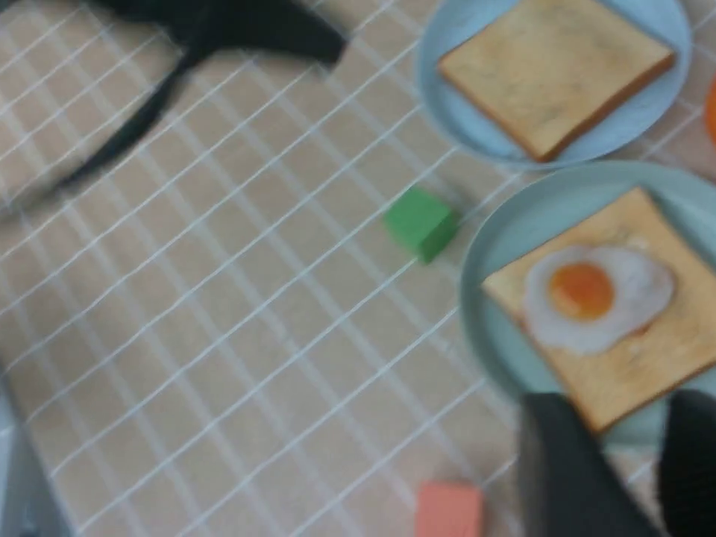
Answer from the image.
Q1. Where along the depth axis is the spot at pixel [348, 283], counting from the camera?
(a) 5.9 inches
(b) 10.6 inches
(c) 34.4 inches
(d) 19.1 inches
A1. (d)

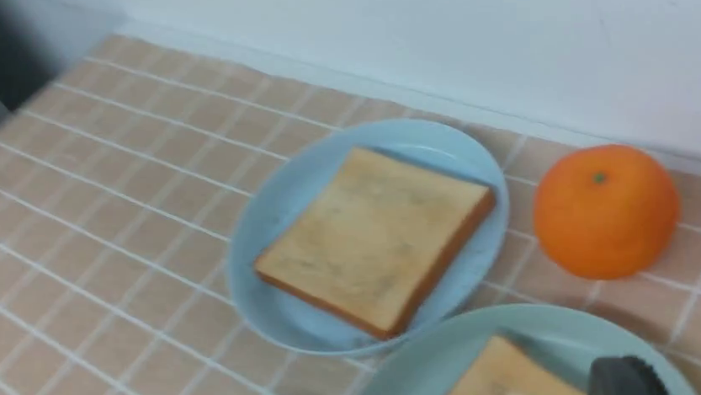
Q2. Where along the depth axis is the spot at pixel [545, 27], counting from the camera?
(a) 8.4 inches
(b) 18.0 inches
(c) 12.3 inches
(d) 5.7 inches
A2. (b)

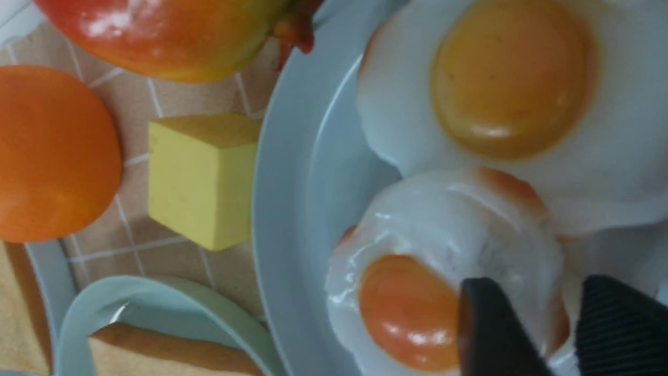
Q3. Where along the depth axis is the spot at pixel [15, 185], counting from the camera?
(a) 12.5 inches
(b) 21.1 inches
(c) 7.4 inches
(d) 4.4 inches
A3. (c)

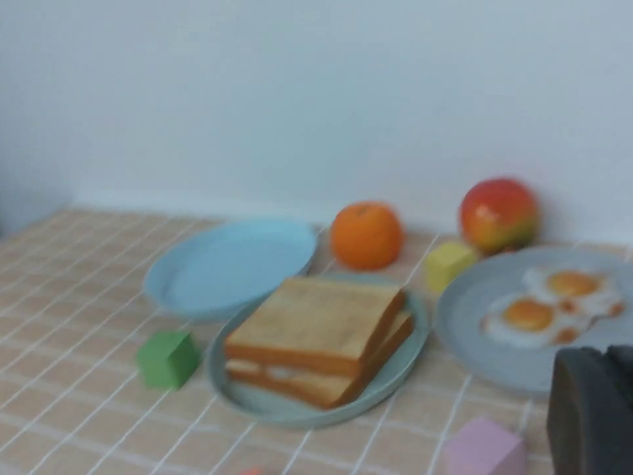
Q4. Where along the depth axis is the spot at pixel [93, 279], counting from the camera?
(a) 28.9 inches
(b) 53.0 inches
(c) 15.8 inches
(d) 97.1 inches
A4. (a)

